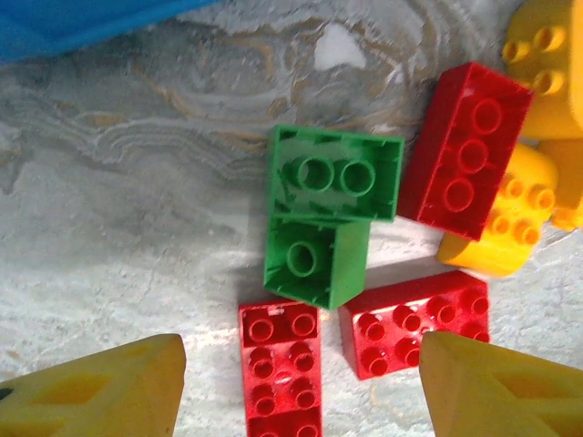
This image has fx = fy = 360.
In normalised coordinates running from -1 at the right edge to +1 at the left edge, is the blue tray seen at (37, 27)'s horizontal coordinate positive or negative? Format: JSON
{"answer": "positive"}
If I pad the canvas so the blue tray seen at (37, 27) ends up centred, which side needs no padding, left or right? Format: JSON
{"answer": "right"}
